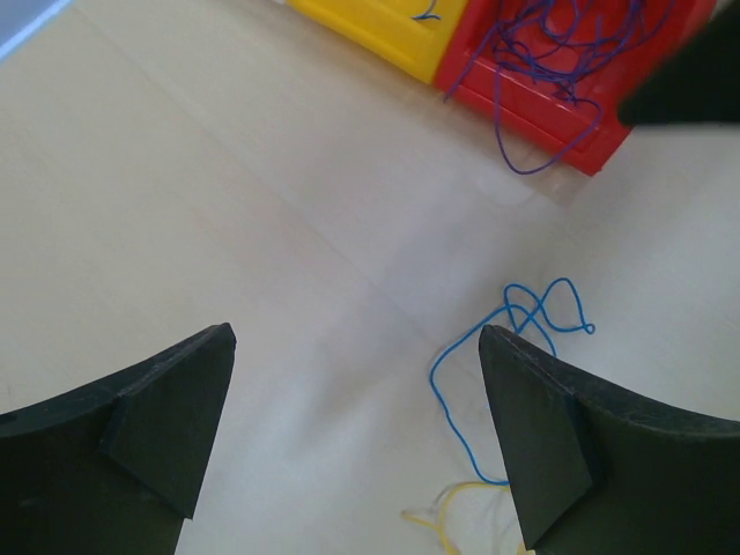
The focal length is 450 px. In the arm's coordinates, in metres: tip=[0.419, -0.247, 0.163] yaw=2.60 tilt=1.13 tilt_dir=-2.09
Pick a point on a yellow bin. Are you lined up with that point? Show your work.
Yellow bin: pixel (378, 23)
Going straight down, the gripper lands at: (377, 361)
Offset right in the picture ≈ 0.005 m
Offset up in the picture ≈ 0.205 m
Picture right, in the arm's axes = (cos(yaw), sin(yaw)) = (cos(2.60), sin(2.60)) = (-0.857, 0.516)
Picture up, in the arm's axes = (-sin(yaw), cos(yaw)) = (-0.516, -0.857)
Move = offset right × picture right + offset up × picture up = 0.005 × (-0.857, 0.516) + 0.205 × (-0.516, -0.857) = (-0.110, -0.173) m
Target = tip + move = (0.419, -0.247) + (-0.110, -0.173) = (0.309, -0.420) m
Length of the move = √((-0.110)² + (-0.173)²) = 0.205 m
Lined up (within 0.02 m)? 0.205 ≥ 0.02, so no
